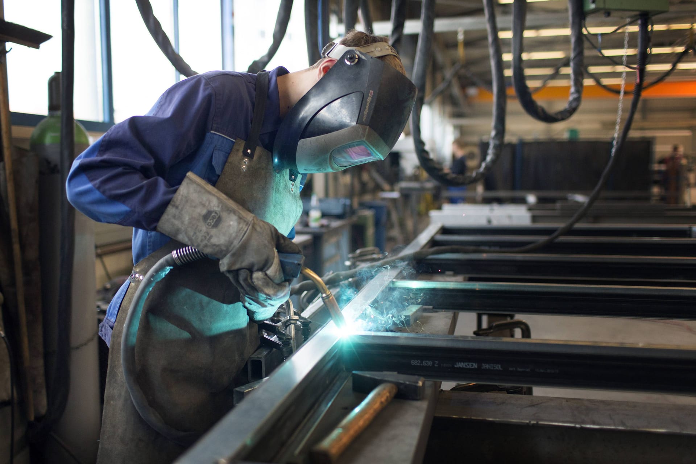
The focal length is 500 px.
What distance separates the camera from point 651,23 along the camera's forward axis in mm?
2350

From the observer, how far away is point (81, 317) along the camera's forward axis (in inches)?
76.4

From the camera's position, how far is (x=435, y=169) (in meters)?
2.28

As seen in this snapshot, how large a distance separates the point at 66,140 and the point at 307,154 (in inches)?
39.5

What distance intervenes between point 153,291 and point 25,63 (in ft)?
6.40

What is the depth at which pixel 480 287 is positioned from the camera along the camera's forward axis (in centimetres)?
144

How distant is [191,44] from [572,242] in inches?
123

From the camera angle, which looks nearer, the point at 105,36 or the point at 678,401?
the point at 678,401

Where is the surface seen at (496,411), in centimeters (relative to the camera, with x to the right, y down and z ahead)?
(28, 33, 93)

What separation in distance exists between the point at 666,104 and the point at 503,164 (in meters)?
12.3

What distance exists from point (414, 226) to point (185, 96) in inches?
252

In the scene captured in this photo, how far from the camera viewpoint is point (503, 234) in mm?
2906

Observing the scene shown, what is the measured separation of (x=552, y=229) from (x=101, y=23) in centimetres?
285

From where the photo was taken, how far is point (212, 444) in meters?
0.59

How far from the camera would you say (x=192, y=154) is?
3.78ft

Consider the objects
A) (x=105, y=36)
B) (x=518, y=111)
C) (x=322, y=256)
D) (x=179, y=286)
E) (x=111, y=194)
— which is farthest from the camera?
(x=518, y=111)

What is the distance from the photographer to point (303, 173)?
4.53 ft

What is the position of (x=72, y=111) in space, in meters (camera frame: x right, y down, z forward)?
(-0.92, -0.40, 1.67)

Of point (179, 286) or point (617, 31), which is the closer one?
point (179, 286)

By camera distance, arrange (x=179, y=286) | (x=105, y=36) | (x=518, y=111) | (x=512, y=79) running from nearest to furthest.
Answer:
(x=179, y=286) → (x=512, y=79) → (x=105, y=36) → (x=518, y=111)

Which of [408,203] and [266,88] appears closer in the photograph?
[266,88]

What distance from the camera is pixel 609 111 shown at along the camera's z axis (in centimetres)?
1466

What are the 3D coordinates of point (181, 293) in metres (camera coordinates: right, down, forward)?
(-0.39, 0.14, 1.16)
